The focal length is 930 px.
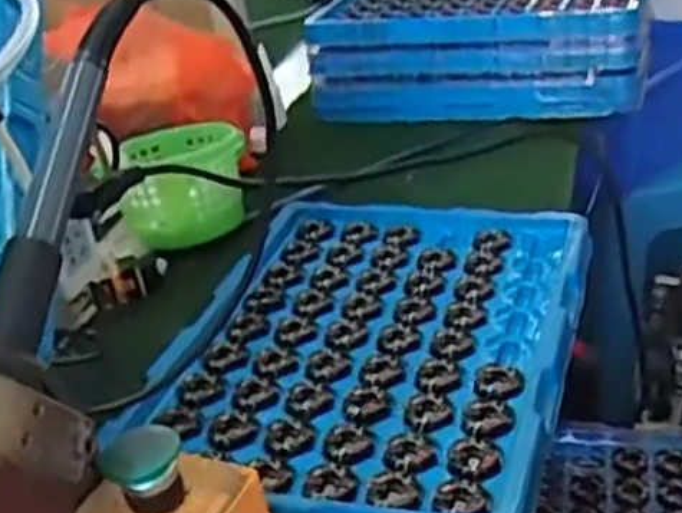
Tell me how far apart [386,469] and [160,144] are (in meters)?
0.46

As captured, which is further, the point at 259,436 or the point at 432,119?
the point at 432,119

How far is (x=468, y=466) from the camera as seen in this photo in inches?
20.88

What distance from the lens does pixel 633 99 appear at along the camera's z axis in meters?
0.98

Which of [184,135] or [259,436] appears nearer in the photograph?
[259,436]

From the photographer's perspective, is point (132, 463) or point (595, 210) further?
point (595, 210)

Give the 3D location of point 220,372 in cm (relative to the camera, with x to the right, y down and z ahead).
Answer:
(-8.4, 8.2, 64.9)

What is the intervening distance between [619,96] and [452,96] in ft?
0.59

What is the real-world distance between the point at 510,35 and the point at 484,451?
0.57 metres

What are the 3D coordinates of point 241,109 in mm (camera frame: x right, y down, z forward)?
(-99, -148, 971)

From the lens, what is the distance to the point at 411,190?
94.5cm

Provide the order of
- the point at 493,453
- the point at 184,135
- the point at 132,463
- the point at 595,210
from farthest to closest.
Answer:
the point at 595,210
the point at 184,135
the point at 493,453
the point at 132,463

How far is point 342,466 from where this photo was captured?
545 mm

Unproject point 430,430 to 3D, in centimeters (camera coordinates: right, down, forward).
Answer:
(5.5, 10.8, 56.6)

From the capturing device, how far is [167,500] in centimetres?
46.1

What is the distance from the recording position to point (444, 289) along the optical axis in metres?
0.70

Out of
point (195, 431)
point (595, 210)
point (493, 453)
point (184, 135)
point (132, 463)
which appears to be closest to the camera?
point (132, 463)

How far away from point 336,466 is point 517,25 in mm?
599

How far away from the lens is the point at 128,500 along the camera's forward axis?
0.46 meters

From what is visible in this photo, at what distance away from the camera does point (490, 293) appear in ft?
2.29

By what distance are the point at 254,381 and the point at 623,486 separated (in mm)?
376

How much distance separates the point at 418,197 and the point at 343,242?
7.52 inches

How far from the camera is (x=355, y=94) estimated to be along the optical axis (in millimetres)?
1062
